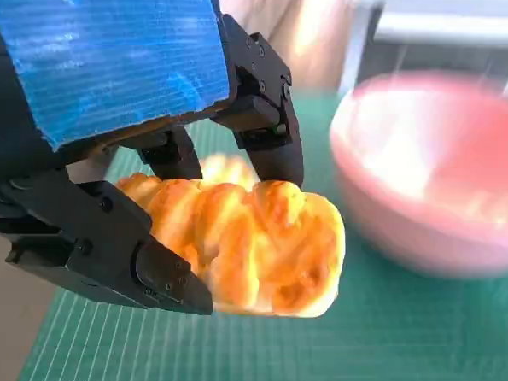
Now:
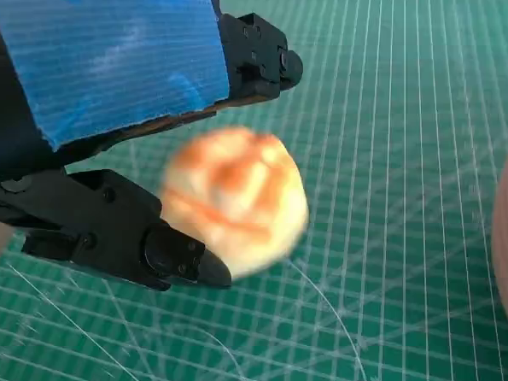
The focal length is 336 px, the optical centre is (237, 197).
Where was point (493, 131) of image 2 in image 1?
[326, 173]
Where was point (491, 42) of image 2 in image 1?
[317, 133]
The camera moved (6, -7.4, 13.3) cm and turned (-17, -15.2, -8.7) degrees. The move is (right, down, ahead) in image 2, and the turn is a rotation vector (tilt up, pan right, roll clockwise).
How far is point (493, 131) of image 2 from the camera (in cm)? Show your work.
Match in image 1: (326, 173)
Lens distortion: small
Without the rotation = (326, 173) rotated by (17, 15.2, 8.7) degrees = (454, 82)
Parallax in y = 82 - 131 = -49 px
Pixels from centre = 82 - 197 = -115 px
Depth = (focal length · move down - pixels from centre · move ahead) / parallax = (336 · (-7.4) - (-115) · 13.3) / (-49) = (-2486.4 - (-1529.5)) / (-49) = -956.9 / (-49) = 19.5 cm
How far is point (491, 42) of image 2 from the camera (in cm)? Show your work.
Match in image 1: (317, 133)
Lens distortion: small
Without the rotation = (317, 133) rotated by (17, 15.2, 8.7) degrees = (456, 29)
Parallax in x = 456 - 491 = -35 px
Pixels from centre = 456 - 237 = 219 px
Depth = (focal length · move right - pixels from centre · move ahead) / parallax = (336 · 6 - 219 · 13.3) / (-35) = (2016 - 2912.7) / (-35) = -896.7 / (-35) = 25.6 cm
